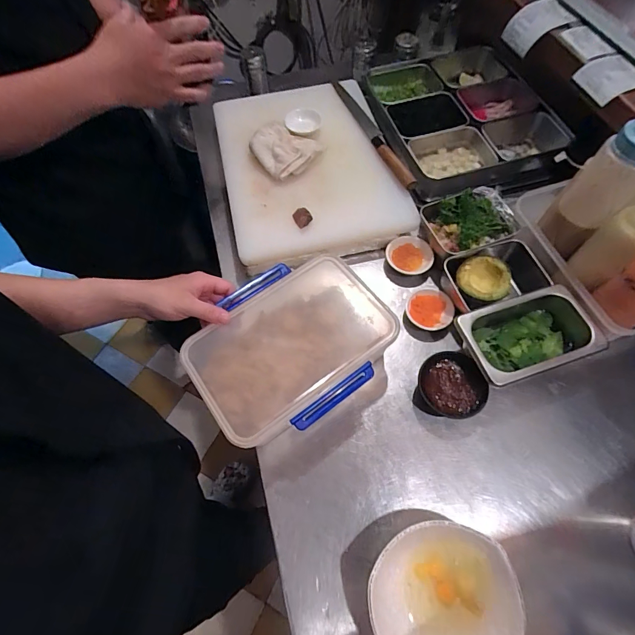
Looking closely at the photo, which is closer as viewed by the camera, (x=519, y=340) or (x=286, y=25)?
(x=519, y=340)

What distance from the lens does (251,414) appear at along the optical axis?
0.480 meters

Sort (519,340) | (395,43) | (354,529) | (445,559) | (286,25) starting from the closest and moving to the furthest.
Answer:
(445,559), (354,529), (519,340), (395,43), (286,25)

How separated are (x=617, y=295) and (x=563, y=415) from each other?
172 millimetres

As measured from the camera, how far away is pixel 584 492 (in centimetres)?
44.8

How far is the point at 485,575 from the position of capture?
37.9 centimetres

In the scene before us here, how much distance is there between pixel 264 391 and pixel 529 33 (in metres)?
0.763

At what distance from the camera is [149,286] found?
0.454m

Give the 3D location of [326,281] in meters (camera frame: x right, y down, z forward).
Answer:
(0.013, -0.052, 0.522)

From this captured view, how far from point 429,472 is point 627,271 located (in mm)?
350

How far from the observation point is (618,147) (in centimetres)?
42.0

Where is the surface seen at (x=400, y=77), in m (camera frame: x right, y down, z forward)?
(0.173, -0.499, 0.753)

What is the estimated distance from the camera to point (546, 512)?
437 millimetres

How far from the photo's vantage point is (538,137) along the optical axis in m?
0.711

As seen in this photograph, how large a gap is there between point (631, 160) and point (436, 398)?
35.7 centimetres

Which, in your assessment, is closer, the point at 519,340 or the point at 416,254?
the point at 519,340

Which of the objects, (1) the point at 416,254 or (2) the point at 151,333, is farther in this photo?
(2) the point at 151,333

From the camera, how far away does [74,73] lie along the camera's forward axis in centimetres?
43.5

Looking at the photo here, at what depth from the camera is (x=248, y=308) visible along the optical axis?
1.660 ft

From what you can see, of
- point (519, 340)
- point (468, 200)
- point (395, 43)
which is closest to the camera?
point (519, 340)

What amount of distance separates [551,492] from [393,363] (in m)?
0.246

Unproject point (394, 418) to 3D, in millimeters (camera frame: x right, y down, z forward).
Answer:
(105, 139, 496)

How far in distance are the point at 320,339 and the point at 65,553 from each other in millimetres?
356
